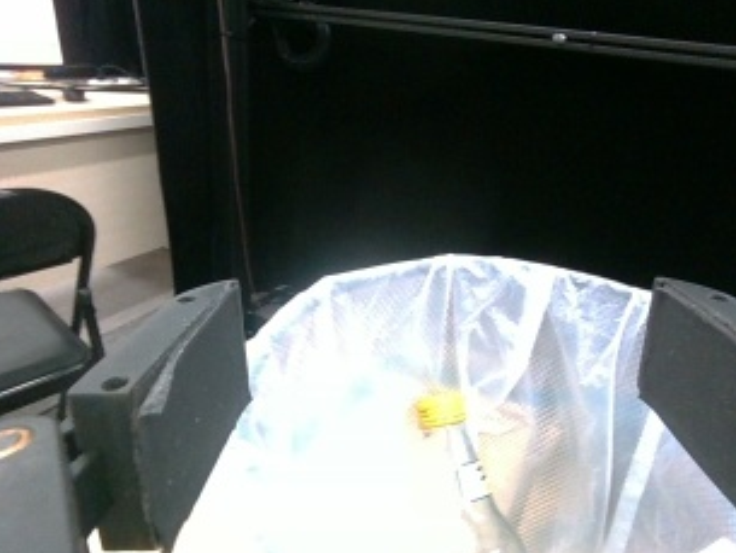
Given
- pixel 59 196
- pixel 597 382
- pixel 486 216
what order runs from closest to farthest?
pixel 597 382 → pixel 59 196 → pixel 486 216

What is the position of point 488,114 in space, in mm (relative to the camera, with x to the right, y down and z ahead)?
(310, -414, 1326)

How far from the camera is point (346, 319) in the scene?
0.868 feet

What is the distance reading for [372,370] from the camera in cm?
29.0

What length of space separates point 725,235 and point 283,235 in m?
1.295

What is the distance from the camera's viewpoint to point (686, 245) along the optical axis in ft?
3.924

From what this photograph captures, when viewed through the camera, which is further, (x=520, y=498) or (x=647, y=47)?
(x=647, y=47)

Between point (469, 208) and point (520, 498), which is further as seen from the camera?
point (469, 208)

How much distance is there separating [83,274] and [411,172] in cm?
86.8

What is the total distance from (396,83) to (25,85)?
120.6 centimetres

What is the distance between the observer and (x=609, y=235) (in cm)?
127.7

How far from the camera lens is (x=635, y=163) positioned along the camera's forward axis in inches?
46.70

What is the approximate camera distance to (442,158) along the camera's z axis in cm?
143.3

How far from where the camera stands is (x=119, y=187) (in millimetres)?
1796

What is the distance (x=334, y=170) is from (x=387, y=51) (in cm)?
38.7

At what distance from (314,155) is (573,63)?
79.6cm

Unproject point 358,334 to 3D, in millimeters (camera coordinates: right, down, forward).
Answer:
(-5, 30, 274)

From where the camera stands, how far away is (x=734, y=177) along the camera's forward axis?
1099 millimetres

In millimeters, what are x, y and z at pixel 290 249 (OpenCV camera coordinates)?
(-265, -92, 1834)

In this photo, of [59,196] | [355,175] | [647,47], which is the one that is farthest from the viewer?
[355,175]

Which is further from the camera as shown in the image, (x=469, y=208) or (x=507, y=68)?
(x=469, y=208)

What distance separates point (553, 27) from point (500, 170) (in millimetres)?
353

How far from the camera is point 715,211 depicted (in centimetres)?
114.0
